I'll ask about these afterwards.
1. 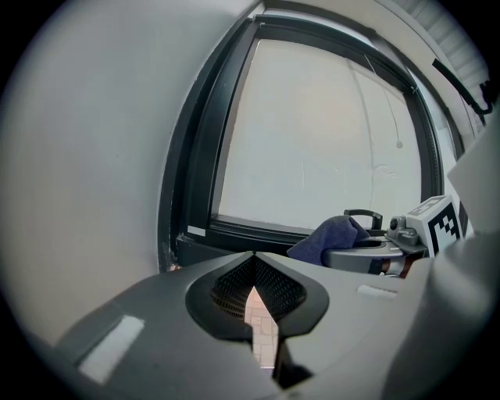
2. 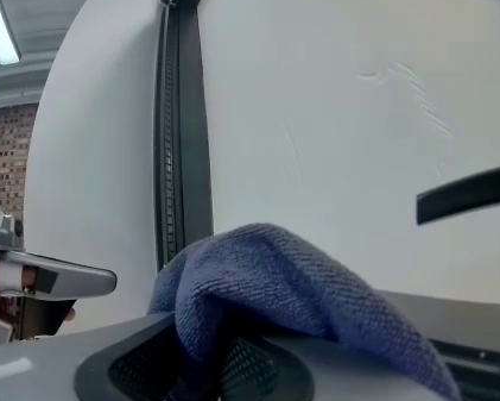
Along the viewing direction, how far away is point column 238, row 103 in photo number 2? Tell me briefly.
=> 28.0 centimeters or so.
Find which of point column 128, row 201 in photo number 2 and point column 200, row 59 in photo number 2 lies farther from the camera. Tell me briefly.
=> Point column 200, row 59 in photo number 2 is deeper.
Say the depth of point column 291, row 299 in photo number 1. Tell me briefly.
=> Close to 5.6 centimeters.
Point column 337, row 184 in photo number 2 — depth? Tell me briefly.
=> 17.3 centimeters or so.
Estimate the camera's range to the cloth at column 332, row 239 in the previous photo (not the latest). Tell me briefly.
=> It's roughly 13.7 centimeters from the lens.
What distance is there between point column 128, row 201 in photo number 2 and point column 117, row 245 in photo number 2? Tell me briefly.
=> They're about 9.4 centimeters apart.
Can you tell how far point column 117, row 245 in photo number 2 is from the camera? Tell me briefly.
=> It's roughly 27.7 centimeters from the lens.
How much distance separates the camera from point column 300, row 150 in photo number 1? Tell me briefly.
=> Around 26.1 centimeters.
